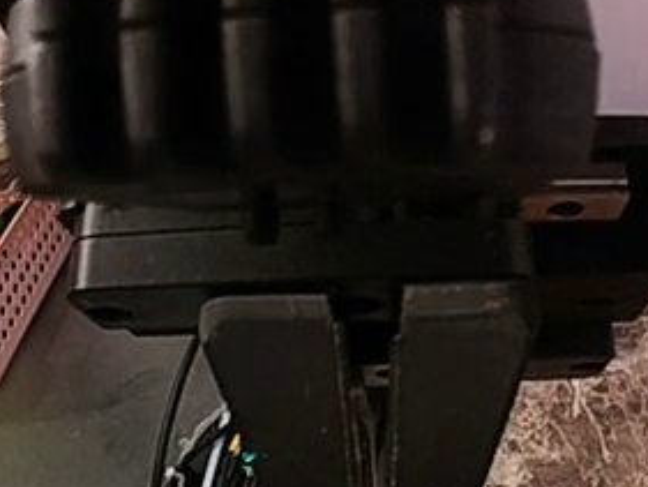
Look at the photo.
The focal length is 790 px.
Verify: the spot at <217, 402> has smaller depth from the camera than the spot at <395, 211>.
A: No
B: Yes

A

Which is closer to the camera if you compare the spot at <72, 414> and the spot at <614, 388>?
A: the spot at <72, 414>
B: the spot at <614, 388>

B

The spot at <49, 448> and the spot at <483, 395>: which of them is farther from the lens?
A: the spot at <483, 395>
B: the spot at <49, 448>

B

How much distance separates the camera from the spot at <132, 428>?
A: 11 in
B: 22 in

B

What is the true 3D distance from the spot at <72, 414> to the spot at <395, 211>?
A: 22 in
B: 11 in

A

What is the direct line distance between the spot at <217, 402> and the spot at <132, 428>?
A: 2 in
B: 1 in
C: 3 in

C

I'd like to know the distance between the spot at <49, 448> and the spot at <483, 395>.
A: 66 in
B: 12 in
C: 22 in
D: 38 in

C

